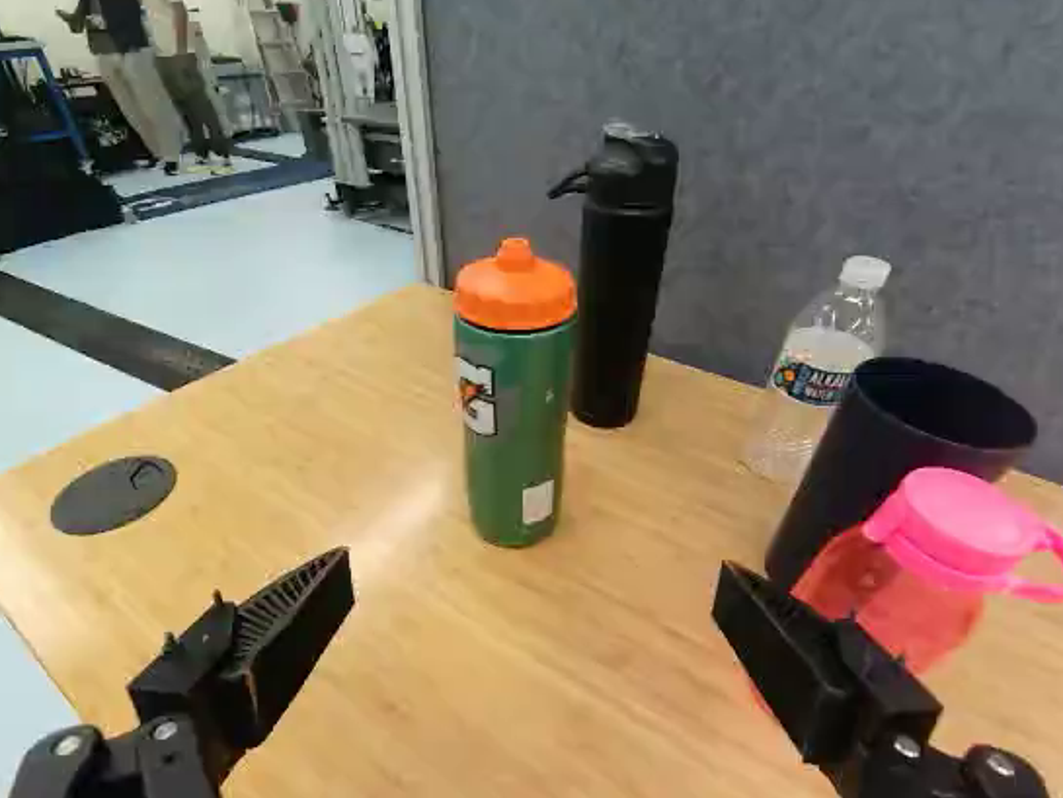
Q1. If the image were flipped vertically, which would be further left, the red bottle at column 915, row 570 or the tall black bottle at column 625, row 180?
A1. the tall black bottle

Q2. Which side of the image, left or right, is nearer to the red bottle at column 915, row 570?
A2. right

